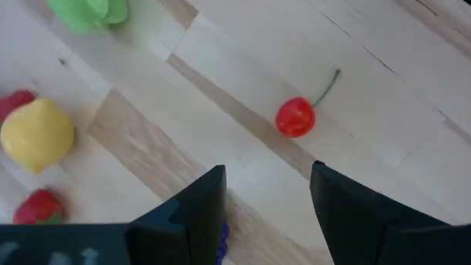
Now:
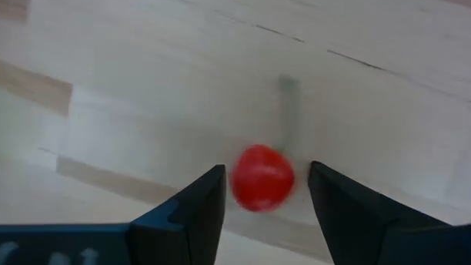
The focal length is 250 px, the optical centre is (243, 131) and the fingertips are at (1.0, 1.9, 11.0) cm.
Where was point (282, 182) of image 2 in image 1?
[305, 123]
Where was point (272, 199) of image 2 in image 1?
[296, 131]
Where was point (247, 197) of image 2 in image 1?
[282, 126]
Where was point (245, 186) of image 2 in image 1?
[283, 119]
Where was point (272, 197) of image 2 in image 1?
[296, 130]
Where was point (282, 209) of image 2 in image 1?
[299, 138]
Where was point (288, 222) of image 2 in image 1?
[301, 149]
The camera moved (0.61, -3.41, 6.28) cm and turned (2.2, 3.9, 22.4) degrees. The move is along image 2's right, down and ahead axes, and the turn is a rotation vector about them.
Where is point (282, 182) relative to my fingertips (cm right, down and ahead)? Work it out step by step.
Match in image 1: (305, 123)
Lens distortion: small
Without the rotation = (305, 123) rotated by (-2.2, -3.9, -22.4) degrees = (282, 113)
Parallax in y = 113 - 182 = -69 px
Pixels from centre = 113 - 131 = -18 px
Depth = (focal length · move down - pixels from centre · move ahead) / parallax = (250 · (-3.41) - (-18) · 6.28) / (-69) = (-852.5 - (-113.04)) / (-69) = -739.46 / (-69) = 10.7 cm
Right of the camera = (x - centre x) · depth / focal length = (282 - 243) · 10.7 / 250 = 1.7 cm
Down from the camera = (y - centre y) · depth / focal length = (182 - 131) · 10.7 / 250 = 2.2 cm
From the fingertips = (right, down, depth) - fingertips = (1.7, 2.2, 10.7) - (1.0, 1.9, 11.0) = (0.7, 0.3, -0.3) cm
If I closed now, would that point be between the fingertips? yes
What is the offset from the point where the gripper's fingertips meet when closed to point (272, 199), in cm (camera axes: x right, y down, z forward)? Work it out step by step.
Match in image 1: (296, 131)
Lens distortion: small
Without the rotation = (296, 131) rotated by (-2.2, -3.9, -22.4) degrees = (277, 124)
Parallax in y = 124 - 199 = -75 px
Pixels from centre = 124 - 131 = -7 px
Depth = (focal length · move down - pixels from centre · move ahead) / parallax = (250 · (-3.41) - (-7) · 6.28) / (-75) = (-852.5 - (-43.96)) / (-75) = -808.54 / (-75) = 10.8 cm
Right of the camera = (x - centre x) · depth / focal length = (272 - 243) · 10.8 / 250 = 1.3 cm
Down from the camera = (y - centre y) · depth / focal length = (199 - 131) · 10.8 / 250 = 2.9 cm
From the fingertips = (right, down, depth) - fingertips = (1.3, 2.9, 10.8) - (1.0, 1.9, 11.0) = (0.3, 1.0, -0.2) cm
If I closed now, would that point be between the fingertips? yes
